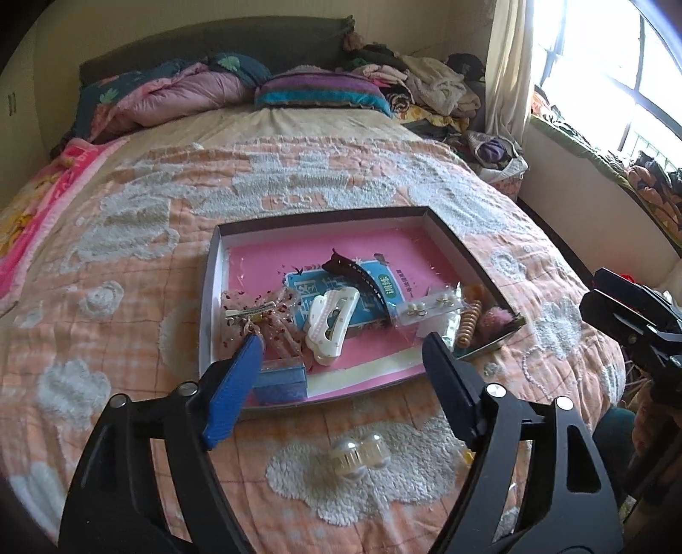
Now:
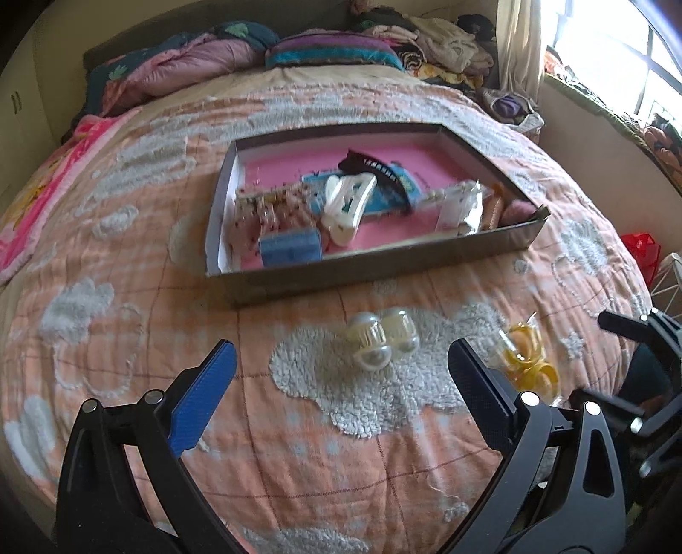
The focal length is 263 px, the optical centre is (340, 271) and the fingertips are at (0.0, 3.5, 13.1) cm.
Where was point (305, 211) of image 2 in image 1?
[290, 332]
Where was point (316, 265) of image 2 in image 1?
[302, 405]
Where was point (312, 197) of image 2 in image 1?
[296, 306]
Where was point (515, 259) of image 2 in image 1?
[487, 362]
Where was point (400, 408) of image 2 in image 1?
[373, 503]
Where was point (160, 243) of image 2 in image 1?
[150, 340]
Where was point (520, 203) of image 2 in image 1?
[497, 311]
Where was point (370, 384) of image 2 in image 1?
[348, 486]
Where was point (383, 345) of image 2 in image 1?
[360, 466]
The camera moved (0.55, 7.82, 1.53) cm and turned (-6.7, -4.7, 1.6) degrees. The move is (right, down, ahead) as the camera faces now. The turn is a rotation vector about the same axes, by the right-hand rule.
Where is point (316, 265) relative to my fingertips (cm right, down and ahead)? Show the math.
In image 1: (302, 405)
Lens distortion: too large to triangulate
Depth by eye ~ 16.4 cm
Right of the camera = (x - centre x) * depth / focal length = (316 - 340) * 16.4 / 263 = -1.5 cm
Down from the camera = (y - centre y) * depth / focal length = (265 - 271) * 16.4 / 263 = -0.4 cm
Offset = (right, down, depth) - fingertips = (-1.5, -0.4, 16.4) - (0.0, 3.5, 13.1) = (-1.5, -3.9, 3.3) cm
If I closed now, would that point be between the fingertips? no
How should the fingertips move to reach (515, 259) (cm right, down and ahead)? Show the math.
In image 1: (487, 362)
Lens distortion: too large to triangulate
Depth by eye ~ 22.0 cm
Right of the camera ~ 17.6 cm
Down from the camera ~ -1.2 cm
Offset = (right, down, depth) - fingertips = (17.6, -1.2, 22.0) - (0.0, 3.5, 13.1) = (17.6, -4.7, 8.9) cm
If I closed now, would that point be between the fingertips? no
